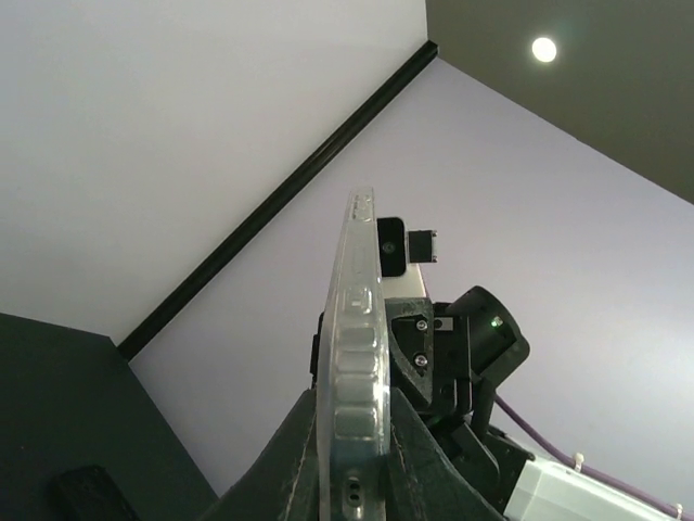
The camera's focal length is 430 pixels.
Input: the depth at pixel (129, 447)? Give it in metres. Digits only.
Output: 0.621
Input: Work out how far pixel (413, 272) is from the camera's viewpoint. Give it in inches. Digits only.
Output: 11.2
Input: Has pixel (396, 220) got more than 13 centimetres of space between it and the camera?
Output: Yes
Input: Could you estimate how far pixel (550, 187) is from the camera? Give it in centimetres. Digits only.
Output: 81.5
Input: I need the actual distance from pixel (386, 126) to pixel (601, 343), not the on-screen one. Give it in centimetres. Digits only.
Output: 59.9
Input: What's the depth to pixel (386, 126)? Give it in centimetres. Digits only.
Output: 93.8
